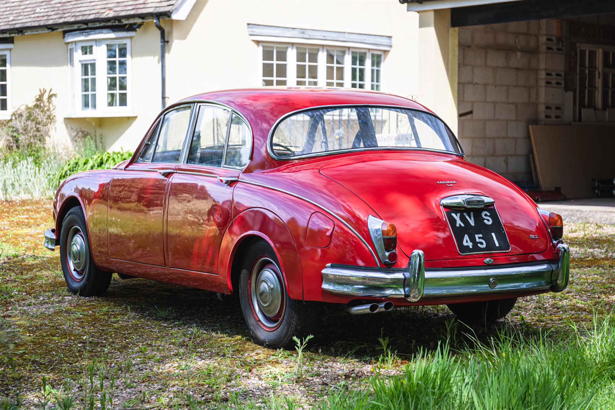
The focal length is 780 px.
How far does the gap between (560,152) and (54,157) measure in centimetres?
1062

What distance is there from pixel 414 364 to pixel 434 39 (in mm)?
8896

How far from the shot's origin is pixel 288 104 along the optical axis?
5.22 metres

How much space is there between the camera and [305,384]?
404 centimetres

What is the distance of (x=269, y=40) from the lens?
17.2 meters

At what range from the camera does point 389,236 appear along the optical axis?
13.8ft

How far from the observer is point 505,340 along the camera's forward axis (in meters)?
5.09

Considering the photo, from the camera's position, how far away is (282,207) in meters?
4.55

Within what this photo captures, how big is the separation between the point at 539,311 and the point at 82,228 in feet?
12.3

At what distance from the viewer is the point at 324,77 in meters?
18.0

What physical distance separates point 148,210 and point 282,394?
226 centimetres

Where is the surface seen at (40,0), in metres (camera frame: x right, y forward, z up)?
(-6.49, 18.88, 4.97)

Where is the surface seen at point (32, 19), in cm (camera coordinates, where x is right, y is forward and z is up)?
(-644, 1814, 433)

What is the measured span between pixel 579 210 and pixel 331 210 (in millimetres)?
8206

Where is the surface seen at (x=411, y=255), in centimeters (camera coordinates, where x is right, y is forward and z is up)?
(56, 417, -27)

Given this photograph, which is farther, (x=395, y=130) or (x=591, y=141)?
(x=591, y=141)

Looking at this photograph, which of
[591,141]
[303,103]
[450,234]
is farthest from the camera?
[591,141]

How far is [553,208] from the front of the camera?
462 inches

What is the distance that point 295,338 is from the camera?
4473 millimetres

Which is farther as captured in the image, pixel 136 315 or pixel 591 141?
pixel 591 141

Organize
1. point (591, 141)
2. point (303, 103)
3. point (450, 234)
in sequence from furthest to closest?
point (591, 141)
point (303, 103)
point (450, 234)

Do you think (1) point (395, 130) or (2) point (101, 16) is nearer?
(1) point (395, 130)

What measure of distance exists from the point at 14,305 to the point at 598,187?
1190 centimetres
